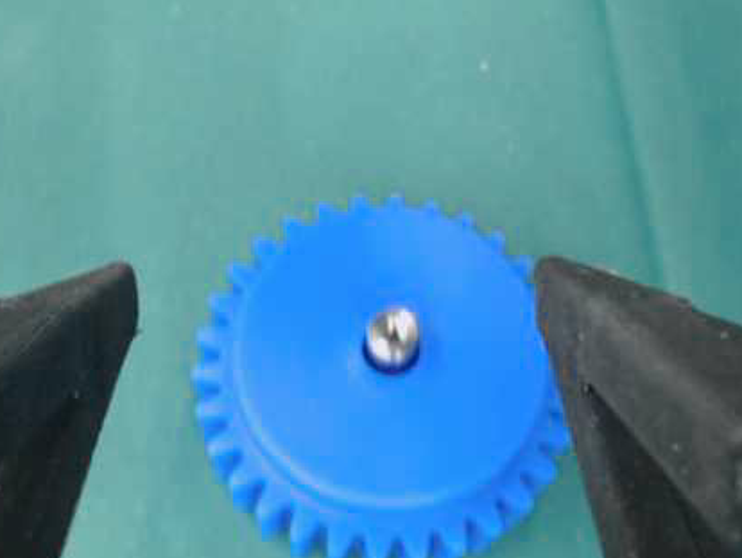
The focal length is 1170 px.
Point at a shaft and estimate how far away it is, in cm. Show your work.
Position in the image: (391, 329)
Edges: (385, 371), (400, 306)
Size in pixels = √((400 − 385)² + (371 − 306)²) = 67 px
Real size ≈ 1.5 cm
Distance from the camera = focal length × real size ÷ size in pixels = 1170 × 1.5 ÷ 67 = 26.2 cm
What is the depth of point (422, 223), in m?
0.284
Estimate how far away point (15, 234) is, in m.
0.327
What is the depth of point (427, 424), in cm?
26.0
